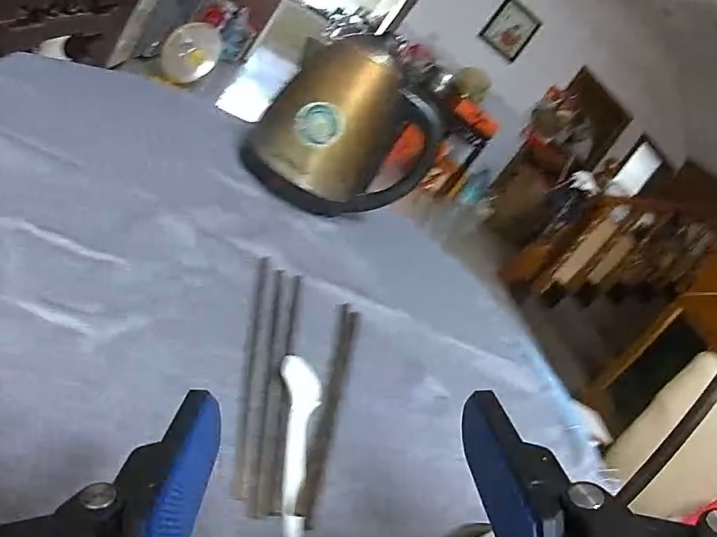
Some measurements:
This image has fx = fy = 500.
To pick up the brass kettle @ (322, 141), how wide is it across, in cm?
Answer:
roughly 20.4cm
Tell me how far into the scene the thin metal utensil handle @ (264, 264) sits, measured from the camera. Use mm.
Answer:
roughly 439mm
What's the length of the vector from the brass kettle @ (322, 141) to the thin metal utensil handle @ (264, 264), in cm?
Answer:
roughly 18.8cm
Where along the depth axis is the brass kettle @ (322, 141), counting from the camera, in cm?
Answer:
roughly 55.1cm
